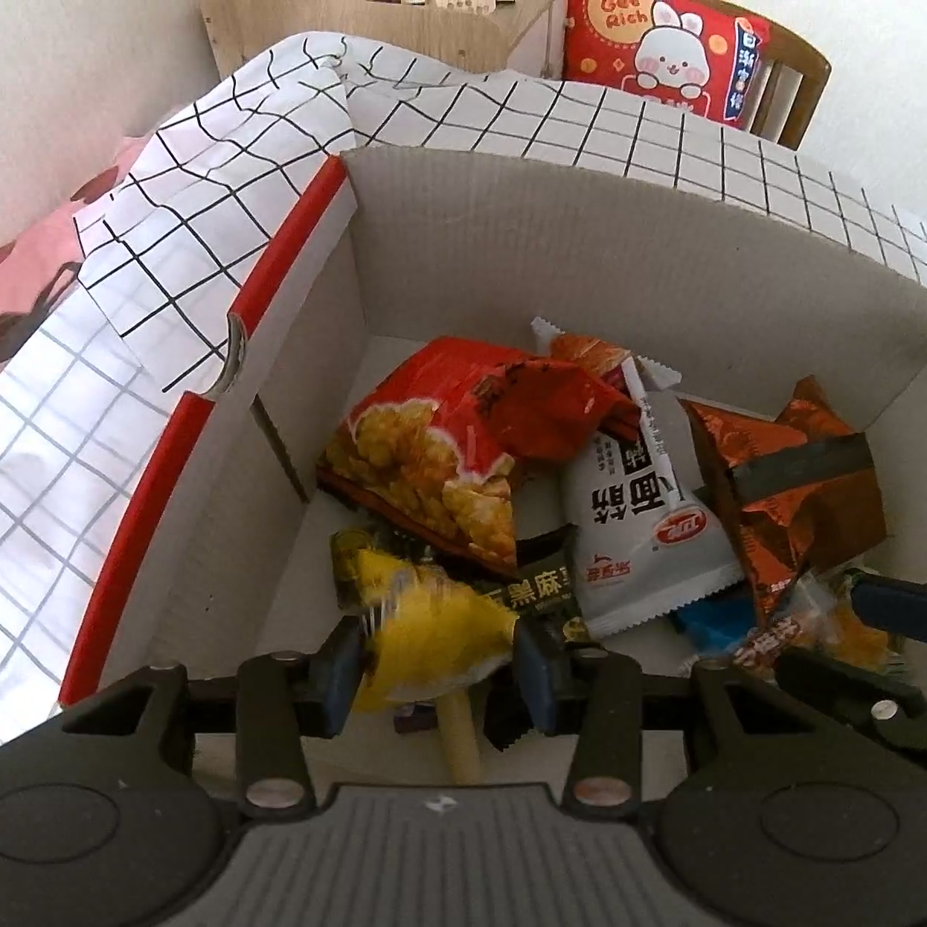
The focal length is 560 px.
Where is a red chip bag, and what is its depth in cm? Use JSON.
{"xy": [435, 448], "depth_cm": 16.8}
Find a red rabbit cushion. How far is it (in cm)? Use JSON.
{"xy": [687, 55], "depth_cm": 62.7}
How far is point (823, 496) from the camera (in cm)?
16.8
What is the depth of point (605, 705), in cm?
8.0
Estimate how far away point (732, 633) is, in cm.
17.8
